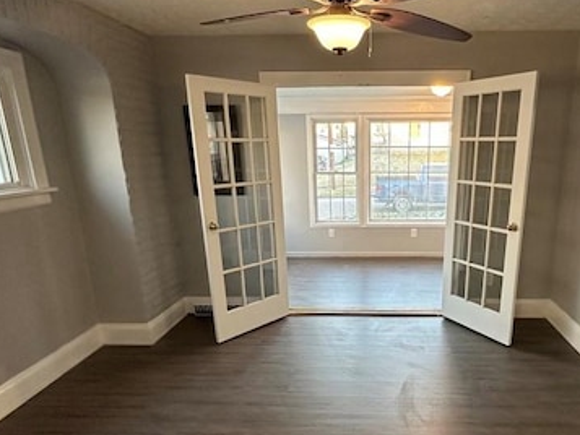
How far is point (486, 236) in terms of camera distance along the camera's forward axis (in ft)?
10.3

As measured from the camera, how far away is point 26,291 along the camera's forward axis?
9.66 ft

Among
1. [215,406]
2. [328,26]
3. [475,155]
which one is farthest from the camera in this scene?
[475,155]

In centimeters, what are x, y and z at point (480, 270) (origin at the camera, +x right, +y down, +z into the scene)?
(159, 44, 323)

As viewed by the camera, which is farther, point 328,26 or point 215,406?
point 215,406

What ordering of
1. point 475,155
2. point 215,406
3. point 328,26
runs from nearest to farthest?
point 328,26 → point 215,406 → point 475,155

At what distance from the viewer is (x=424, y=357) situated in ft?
9.37

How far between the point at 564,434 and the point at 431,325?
1531 mm

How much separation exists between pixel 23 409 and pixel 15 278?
0.78 meters

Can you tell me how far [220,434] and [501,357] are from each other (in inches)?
78.1

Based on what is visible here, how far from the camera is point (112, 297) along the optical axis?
354 centimetres

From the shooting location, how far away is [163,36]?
12.3 ft

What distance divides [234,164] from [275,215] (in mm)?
534

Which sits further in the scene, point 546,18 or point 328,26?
point 546,18

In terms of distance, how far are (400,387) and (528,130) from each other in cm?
193

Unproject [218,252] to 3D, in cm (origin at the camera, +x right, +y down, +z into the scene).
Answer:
(-51, 29, 340)

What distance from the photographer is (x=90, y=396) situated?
2.80 meters

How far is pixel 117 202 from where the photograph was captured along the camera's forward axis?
3.38m

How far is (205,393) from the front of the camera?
8.87 feet

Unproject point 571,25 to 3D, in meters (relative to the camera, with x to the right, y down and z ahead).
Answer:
(2.07, -1.41, 2.91)

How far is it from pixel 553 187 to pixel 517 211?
2.51 feet

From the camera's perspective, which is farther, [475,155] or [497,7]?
[475,155]

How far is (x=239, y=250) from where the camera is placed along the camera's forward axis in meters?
3.64
